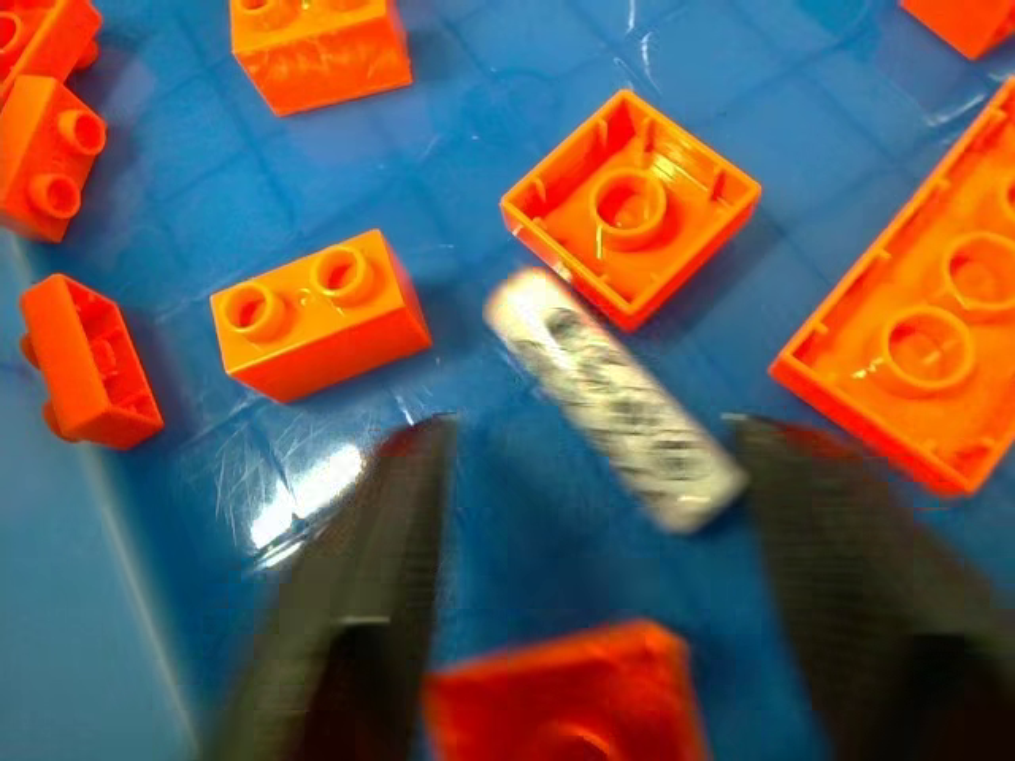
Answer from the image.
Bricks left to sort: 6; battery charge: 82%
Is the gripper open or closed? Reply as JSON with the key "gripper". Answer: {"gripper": "open"}
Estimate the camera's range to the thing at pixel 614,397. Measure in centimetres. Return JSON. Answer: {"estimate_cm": 10.1}
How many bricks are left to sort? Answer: 6 bricks
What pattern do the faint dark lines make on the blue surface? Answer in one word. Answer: Grid
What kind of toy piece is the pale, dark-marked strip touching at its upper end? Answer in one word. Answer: Brick
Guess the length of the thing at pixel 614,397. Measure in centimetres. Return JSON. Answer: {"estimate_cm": 5.2}
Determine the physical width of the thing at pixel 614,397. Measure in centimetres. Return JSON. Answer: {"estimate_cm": 1.5}
